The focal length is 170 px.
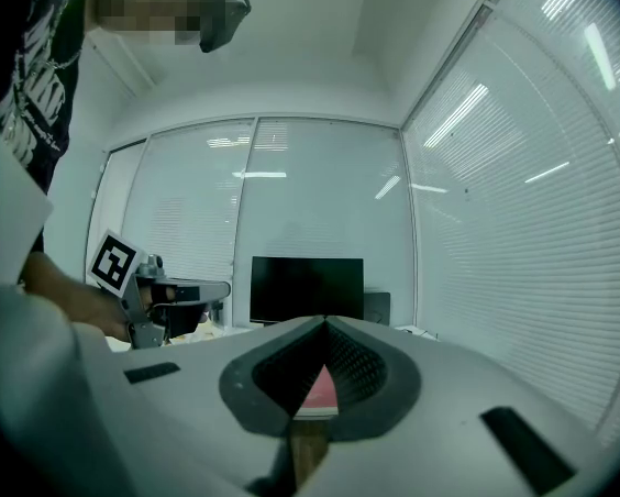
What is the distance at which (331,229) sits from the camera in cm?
108.1

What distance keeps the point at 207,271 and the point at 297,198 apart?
0.799 meters

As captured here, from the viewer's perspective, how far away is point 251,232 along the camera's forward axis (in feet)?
3.567

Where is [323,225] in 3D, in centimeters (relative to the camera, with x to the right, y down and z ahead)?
(9.0, -14.9, 108.4)

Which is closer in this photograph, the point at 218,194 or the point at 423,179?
the point at 423,179

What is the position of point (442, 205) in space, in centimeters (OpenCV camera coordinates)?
(77.3, -24.5, 78.2)

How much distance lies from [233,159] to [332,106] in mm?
983

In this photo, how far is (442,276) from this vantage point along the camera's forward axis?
79.5cm

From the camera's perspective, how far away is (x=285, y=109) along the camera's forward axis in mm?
1173

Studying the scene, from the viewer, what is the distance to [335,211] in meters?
1.091

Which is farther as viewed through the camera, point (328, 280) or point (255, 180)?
point (255, 180)

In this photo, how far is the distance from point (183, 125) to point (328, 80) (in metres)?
1.510

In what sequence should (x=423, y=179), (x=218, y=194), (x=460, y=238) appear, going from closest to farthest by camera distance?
(x=460, y=238) < (x=423, y=179) < (x=218, y=194)

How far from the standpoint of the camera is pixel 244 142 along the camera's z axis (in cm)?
114.6

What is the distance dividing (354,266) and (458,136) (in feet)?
3.042

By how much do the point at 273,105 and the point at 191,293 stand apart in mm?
1666

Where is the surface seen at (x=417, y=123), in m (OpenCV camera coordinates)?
(0.789, -0.924, 0.895)

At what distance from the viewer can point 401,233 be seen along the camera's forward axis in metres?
1.068

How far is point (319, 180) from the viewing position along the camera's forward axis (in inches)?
43.76

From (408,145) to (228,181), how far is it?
1.441 metres

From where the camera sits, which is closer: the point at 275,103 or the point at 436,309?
the point at 436,309

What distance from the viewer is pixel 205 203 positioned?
1106 millimetres

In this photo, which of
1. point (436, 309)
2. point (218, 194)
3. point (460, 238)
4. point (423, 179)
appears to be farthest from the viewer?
point (218, 194)
